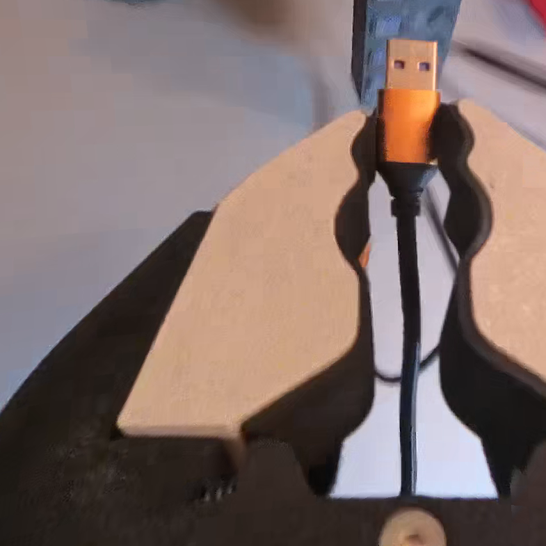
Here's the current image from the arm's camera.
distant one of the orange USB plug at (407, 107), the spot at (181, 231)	the orange USB plug at (407, 107)
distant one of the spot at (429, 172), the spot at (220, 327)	the spot at (429, 172)
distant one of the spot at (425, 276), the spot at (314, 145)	the spot at (425, 276)
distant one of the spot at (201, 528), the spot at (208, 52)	the spot at (208, 52)
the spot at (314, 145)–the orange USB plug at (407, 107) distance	27 millimetres
